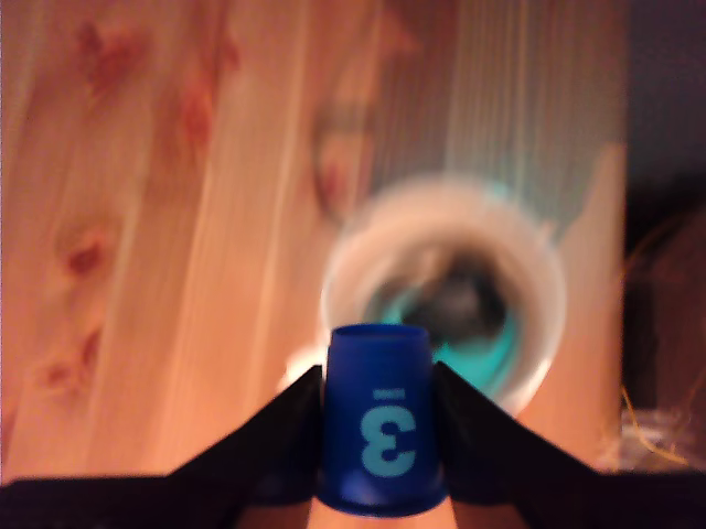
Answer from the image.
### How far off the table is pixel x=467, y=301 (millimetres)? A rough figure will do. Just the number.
19

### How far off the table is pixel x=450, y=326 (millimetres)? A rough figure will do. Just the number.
17

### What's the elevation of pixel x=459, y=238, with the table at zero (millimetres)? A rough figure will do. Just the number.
22

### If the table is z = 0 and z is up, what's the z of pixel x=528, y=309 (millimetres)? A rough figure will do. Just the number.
15

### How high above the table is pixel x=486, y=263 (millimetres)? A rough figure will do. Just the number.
20

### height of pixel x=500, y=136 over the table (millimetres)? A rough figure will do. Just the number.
0

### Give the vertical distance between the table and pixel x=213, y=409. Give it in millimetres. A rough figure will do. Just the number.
0

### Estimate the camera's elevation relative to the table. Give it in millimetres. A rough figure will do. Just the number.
253

